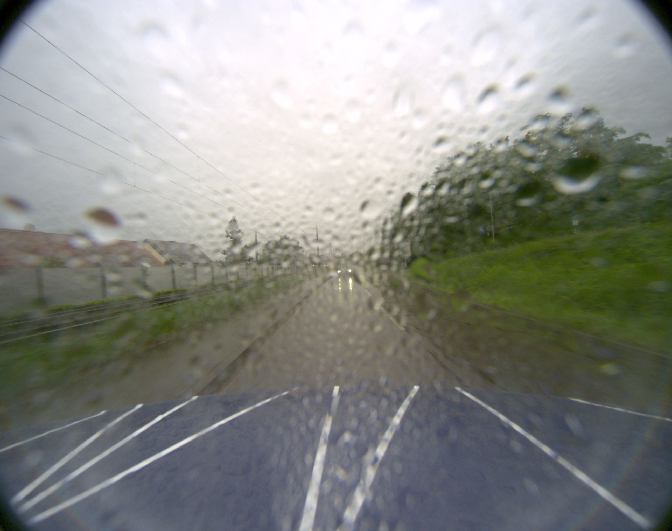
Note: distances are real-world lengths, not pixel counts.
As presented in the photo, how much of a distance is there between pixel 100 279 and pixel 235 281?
1354cm

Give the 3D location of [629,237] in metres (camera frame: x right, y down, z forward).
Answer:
(8.55, -0.89, 6.90)

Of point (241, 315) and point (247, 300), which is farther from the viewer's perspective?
point (247, 300)

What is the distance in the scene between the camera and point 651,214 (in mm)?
10828

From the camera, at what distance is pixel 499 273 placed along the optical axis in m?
9.26

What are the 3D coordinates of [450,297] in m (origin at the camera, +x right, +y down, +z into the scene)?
(4.65, 1.21, 9.69)

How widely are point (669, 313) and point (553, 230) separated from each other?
56.4 feet

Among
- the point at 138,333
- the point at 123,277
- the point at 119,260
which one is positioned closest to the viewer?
the point at 138,333

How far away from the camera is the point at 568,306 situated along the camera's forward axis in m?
5.57

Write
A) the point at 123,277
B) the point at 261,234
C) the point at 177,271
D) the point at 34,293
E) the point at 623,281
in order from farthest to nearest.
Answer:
the point at 261,234 → the point at 177,271 → the point at 123,277 → the point at 34,293 → the point at 623,281

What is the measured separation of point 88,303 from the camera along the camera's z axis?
38.0 ft

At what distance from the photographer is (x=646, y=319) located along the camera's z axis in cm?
447

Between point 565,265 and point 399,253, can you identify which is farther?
point 399,253

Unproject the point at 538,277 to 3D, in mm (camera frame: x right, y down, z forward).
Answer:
(6220, 291, 7280)

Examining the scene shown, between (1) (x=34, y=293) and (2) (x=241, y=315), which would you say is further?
(1) (x=34, y=293)

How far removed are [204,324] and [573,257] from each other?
11.9 m

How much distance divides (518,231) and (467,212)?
4528 mm

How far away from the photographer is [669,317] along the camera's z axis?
407 centimetres

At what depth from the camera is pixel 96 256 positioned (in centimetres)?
2624

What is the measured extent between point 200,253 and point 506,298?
5054cm

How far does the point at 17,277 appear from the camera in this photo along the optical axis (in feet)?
29.8

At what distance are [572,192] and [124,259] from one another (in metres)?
44.0

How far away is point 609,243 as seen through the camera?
7.19m
